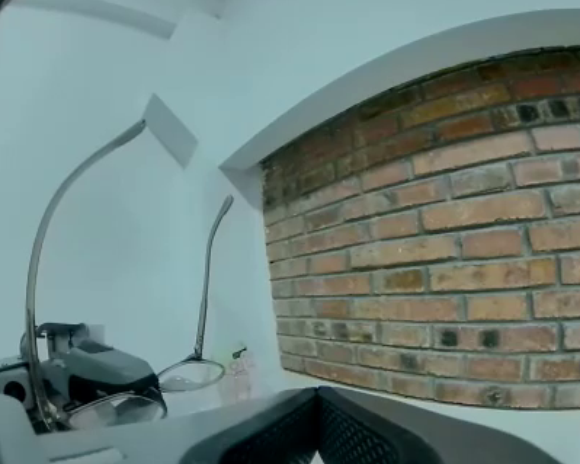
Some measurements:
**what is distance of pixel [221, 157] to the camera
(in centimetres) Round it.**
66 centimetres

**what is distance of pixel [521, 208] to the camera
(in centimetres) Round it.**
26 centimetres

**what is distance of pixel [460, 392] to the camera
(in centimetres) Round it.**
27 centimetres

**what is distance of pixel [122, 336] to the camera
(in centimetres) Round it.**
47 centimetres

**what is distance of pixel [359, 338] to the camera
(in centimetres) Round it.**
45 centimetres

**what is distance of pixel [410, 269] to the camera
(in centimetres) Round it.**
39 centimetres

